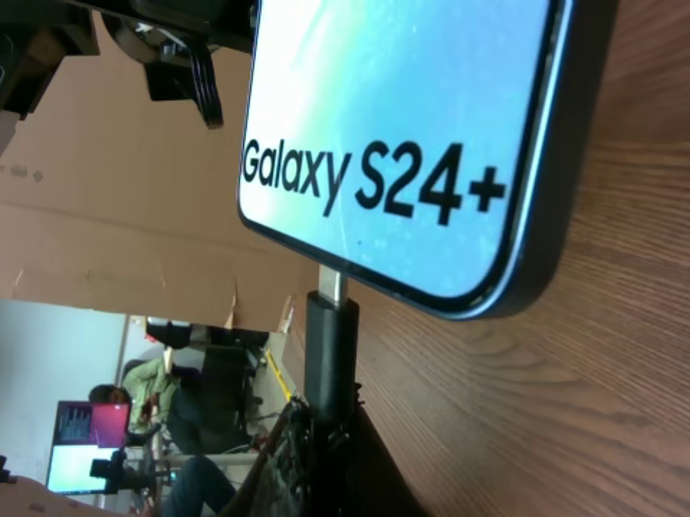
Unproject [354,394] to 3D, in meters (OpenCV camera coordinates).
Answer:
(0.002, 0.025, 0.085)

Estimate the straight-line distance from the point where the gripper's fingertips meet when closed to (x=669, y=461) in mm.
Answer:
261

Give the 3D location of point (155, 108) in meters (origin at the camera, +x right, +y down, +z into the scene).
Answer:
(-0.294, -0.234, 0.717)

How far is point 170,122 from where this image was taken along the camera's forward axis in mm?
729

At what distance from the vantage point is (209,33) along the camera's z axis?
13.8cm

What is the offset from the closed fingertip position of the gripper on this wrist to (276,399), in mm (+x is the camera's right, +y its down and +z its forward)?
(-464, 931, 3087)

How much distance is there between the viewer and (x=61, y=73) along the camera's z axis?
0.661 meters

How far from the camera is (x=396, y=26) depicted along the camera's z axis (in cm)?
6.1

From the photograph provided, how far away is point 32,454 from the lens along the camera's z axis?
3.441 meters

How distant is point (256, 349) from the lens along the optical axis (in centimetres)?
349.8

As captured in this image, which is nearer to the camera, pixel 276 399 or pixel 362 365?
pixel 362 365

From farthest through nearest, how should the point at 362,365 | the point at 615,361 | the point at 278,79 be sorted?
the point at 362,365
the point at 615,361
the point at 278,79

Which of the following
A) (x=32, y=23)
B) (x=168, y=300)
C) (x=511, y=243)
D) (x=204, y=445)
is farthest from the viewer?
(x=204, y=445)

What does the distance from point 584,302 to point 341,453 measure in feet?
1.005

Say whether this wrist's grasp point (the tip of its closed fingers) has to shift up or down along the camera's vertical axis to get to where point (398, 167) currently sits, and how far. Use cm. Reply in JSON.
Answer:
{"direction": "up", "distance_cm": 4.6}

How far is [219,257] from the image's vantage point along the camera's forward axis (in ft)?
2.645

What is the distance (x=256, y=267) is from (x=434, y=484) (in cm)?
50.7

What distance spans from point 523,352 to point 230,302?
0.576 metres

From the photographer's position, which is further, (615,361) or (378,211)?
(615,361)

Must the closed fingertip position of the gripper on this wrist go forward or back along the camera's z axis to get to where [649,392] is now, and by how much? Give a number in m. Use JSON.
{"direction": "forward", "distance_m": 0.184}

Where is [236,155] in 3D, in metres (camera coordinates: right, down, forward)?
(-0.182, -0.173, 0.782)

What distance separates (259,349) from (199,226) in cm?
283.8

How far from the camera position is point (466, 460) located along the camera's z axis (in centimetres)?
40.7

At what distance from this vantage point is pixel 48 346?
340.2cm

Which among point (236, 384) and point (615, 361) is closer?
point (615, 361)

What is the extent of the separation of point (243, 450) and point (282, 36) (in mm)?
3521

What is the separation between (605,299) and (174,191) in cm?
64.6
